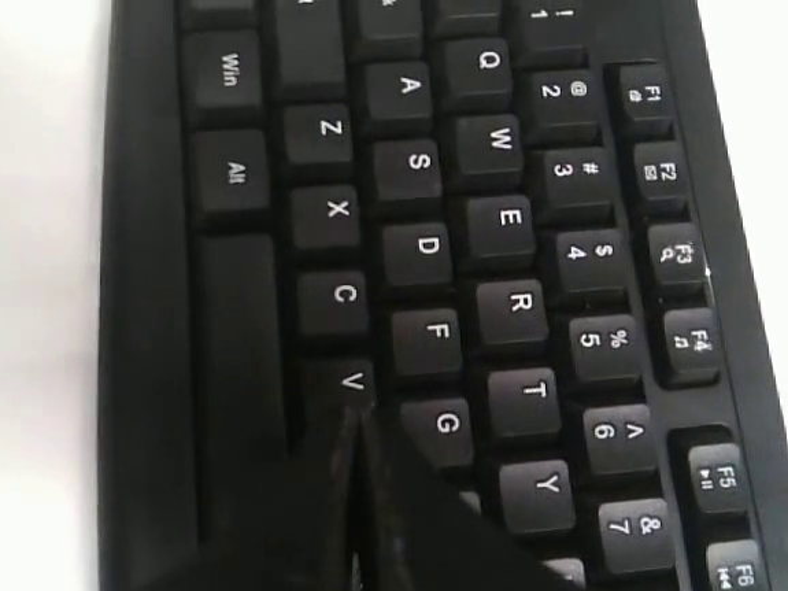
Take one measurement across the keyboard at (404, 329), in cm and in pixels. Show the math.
Real size: about 14.4 cm
Edge pixels: (102, 329), (762, 329)
Size in pixels = 762 - 102 = 660 px
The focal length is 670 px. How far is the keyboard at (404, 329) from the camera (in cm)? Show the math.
Distance from the camera = focal length * real size / size in pixels = 670 * 14.4 / 660 = 14.6 cm
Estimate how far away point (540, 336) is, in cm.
14.4
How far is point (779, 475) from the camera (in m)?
0.14
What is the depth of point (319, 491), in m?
0.09
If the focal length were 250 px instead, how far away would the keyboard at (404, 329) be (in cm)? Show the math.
Distance from the camera = focal length * real size / size in pixels = 250 * 14.4 / 660 = 5.5 cm
